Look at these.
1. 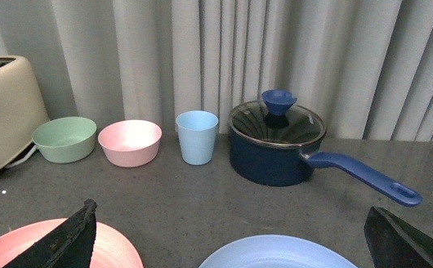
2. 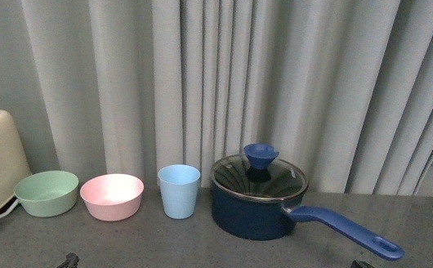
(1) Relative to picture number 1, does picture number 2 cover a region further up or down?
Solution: Up.
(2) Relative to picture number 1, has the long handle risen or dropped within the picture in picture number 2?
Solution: Dropped.
